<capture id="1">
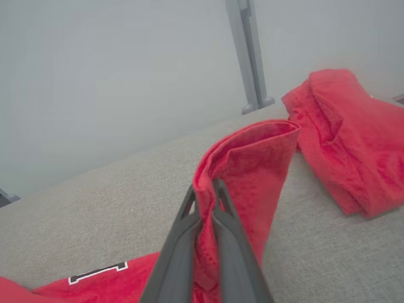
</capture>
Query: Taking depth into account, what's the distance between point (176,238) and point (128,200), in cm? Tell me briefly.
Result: approx 23.8 cm
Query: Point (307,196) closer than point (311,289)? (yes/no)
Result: no
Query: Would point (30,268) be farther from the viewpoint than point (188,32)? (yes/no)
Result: no
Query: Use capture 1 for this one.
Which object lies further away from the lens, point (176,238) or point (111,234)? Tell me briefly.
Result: Point (111,234) is the farther one.
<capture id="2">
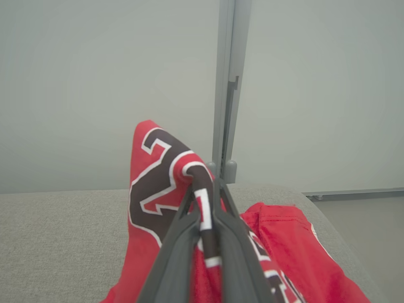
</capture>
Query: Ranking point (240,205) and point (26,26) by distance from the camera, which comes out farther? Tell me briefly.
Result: My answer is point (26,26).
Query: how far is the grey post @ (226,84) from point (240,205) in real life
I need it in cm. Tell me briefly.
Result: Around 33.8 cm, point to point.
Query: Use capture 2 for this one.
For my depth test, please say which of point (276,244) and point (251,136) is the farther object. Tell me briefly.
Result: Point (251,136) is further away.
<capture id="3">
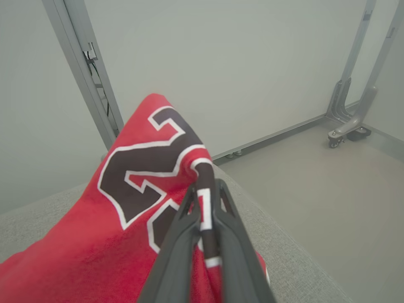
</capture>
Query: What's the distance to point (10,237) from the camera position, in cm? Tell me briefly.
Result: The depth is 22.8 cm.
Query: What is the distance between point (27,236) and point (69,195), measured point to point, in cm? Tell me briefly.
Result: ~6.8 cm
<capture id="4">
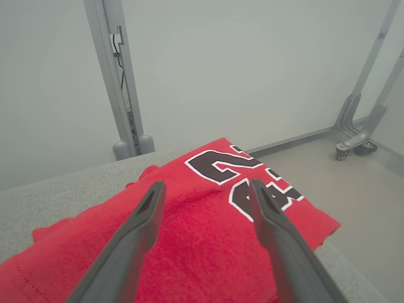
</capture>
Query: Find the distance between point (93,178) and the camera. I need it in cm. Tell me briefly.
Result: Looks like 24.3 cm.
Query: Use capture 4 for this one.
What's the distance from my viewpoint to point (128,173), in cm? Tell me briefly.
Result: Estimated at 25.4 cm.
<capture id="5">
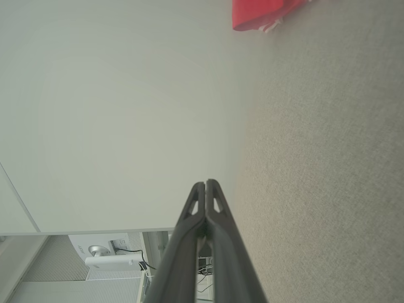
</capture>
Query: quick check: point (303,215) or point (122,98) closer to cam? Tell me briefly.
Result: Pretty sure it's point (303,215).
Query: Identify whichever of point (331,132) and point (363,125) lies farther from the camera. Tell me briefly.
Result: Point (331,132) is further away.
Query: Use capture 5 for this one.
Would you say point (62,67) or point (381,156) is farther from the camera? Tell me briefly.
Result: That would be point (62,67).
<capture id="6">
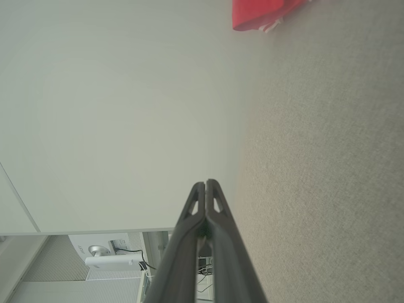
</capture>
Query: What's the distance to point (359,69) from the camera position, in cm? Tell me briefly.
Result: Depth: 14.4 cm.
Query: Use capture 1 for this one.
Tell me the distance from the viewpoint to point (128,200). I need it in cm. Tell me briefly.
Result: 28.5 cm from the camera.
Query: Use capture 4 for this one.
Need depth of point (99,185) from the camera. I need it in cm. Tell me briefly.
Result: The depth is 23.3 cm.
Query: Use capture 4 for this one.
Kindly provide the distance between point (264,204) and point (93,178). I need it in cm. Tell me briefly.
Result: Just about 21.9 cm.
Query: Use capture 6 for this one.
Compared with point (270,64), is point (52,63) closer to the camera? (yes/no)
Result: no
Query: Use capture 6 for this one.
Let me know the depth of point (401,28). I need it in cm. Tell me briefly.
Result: Its depth is about 11.7 cm.
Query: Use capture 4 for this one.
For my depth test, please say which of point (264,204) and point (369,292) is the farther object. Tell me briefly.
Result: point (369,292)
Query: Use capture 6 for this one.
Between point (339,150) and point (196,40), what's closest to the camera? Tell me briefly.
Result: It looks like point (339,150) is nearer.
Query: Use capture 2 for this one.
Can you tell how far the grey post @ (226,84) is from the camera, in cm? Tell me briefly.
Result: The depth is 55.2 cm.
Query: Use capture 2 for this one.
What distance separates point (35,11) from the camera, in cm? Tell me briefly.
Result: About 44.6 cm.
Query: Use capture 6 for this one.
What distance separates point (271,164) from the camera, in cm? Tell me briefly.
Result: Somewhere near 26.4 cm.
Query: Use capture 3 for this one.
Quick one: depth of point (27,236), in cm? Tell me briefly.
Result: Roughly 22.7 cm from the viewpoint.
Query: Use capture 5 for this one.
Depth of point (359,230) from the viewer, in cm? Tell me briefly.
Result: About 13.5 cm.
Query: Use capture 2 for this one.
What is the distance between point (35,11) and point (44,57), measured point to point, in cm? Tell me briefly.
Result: Roughly 8.9 cm.
